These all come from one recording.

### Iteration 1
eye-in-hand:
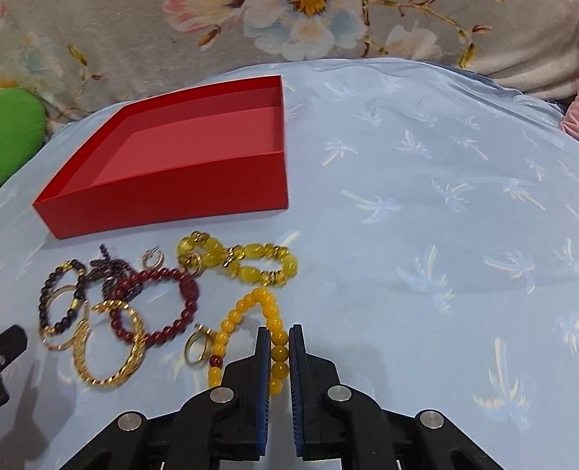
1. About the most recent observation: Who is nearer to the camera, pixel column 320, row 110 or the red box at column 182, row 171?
red box at column 182, row 171
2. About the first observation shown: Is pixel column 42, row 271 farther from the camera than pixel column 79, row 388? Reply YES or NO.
YES

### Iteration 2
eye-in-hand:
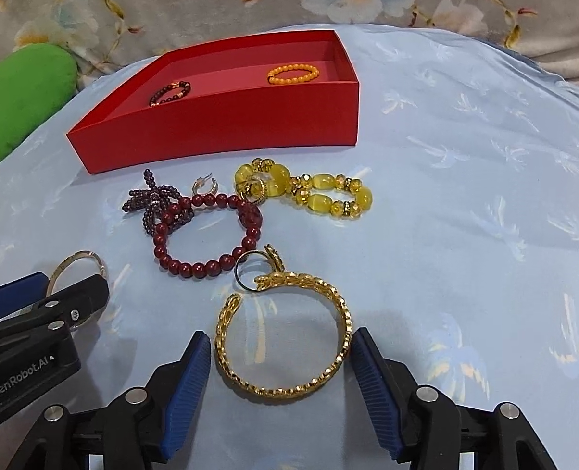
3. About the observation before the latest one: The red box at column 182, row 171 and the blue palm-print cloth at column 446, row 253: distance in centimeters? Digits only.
19.3
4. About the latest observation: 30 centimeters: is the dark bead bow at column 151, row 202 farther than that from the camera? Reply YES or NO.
NO
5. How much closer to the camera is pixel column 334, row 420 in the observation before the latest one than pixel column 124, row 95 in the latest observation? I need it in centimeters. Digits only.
20.9
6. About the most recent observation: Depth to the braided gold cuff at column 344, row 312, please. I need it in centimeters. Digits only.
12.4
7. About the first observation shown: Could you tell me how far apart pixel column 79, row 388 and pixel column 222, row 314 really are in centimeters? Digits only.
11.2
